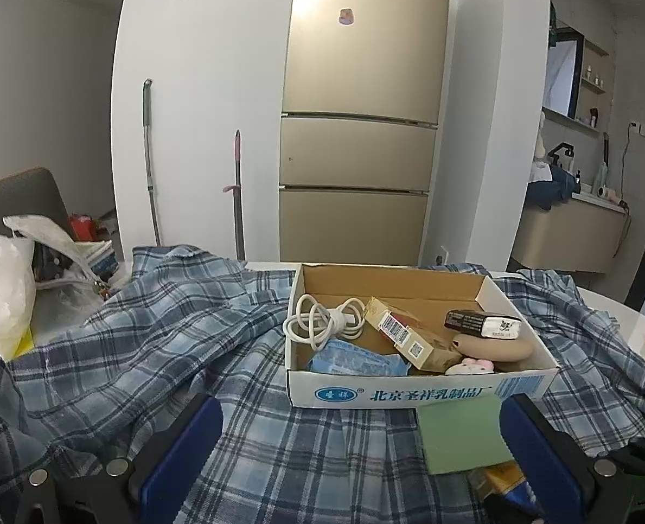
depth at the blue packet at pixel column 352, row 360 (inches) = 10.1
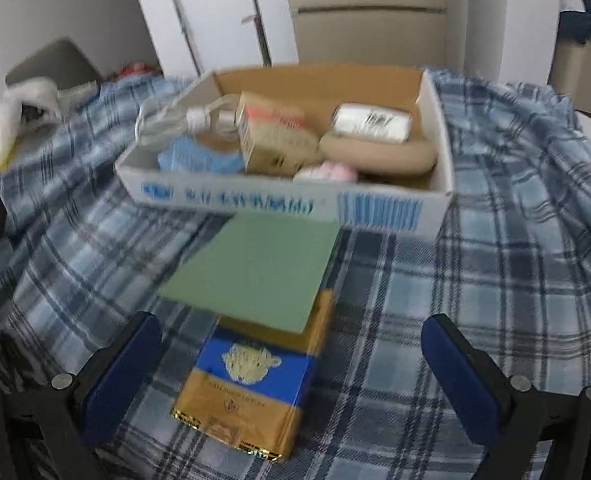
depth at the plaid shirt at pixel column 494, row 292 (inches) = 6.1
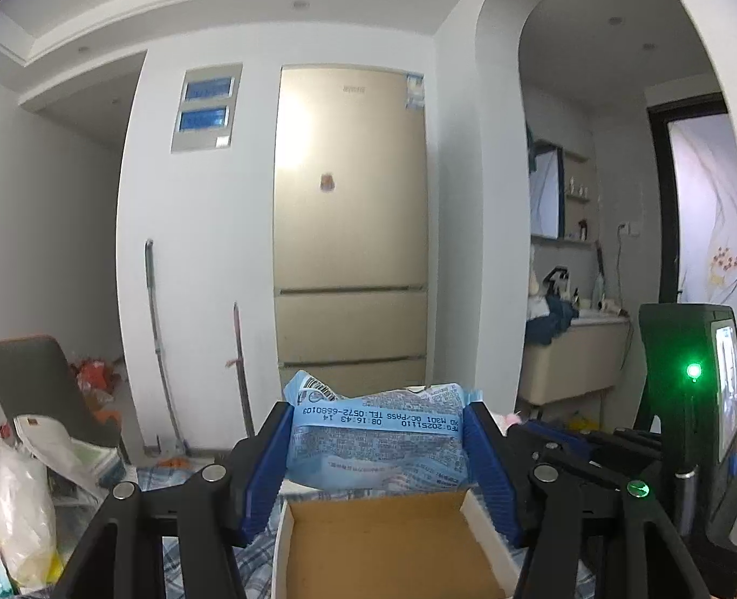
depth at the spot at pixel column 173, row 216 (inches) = 55.1
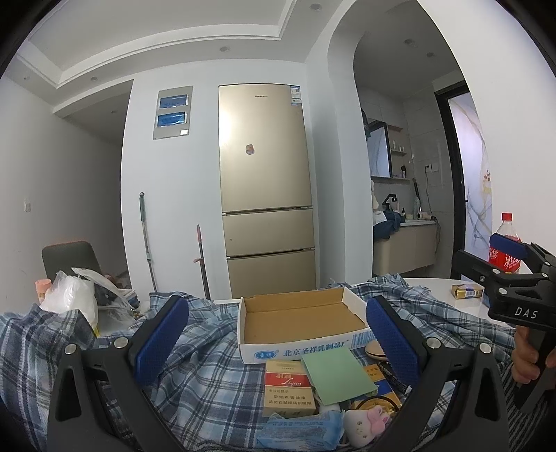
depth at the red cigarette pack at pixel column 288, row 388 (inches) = 7.9
